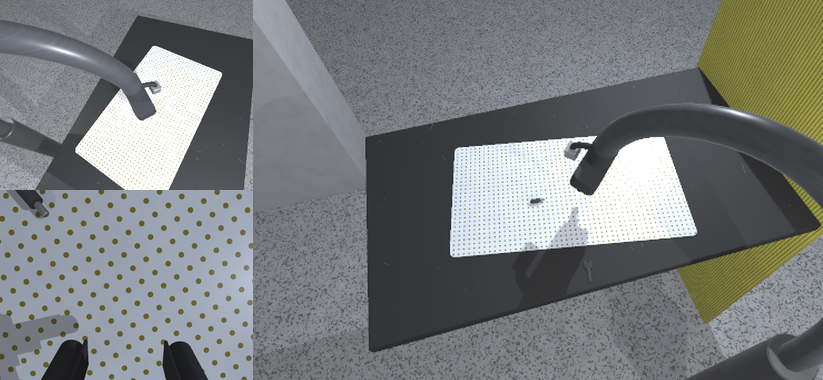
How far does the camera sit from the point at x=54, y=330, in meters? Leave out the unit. 0.145
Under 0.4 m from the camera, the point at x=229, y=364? Yes
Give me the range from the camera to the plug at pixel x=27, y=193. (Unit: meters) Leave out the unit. 0.130
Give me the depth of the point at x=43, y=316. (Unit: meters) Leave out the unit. 0.145
